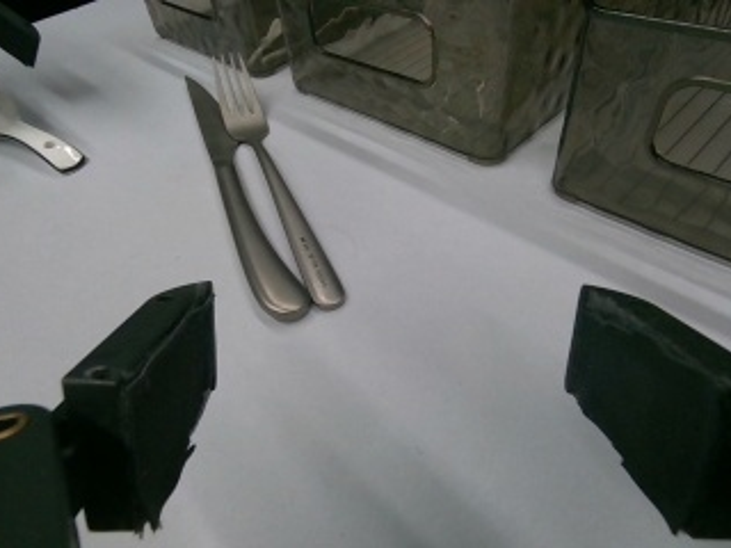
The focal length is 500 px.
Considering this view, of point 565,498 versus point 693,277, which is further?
point 693,277

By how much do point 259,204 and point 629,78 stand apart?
6.12 inches

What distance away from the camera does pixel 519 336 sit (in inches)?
6.53

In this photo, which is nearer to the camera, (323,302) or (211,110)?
(323,302)

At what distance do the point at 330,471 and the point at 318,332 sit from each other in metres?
0.051

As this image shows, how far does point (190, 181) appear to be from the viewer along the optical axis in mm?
253

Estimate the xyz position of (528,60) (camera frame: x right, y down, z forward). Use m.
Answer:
(0.069, -0.090, 0.211)

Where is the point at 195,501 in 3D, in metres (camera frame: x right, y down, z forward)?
(-0.049, 0.066, 0.141)

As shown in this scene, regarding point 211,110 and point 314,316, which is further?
point 211,110

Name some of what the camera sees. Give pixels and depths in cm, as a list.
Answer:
- knife (236, 190): 23.7 cm
- fork (275, 172): 24.5 cm

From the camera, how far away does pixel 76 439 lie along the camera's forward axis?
0.201 feet

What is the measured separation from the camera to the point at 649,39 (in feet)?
0.518

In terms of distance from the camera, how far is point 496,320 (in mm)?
171

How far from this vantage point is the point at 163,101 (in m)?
0.320

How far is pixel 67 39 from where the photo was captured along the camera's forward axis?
0.424m

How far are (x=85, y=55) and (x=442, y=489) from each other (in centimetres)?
43.1

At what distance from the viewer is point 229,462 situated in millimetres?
148

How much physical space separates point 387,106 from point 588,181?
0.357 ft
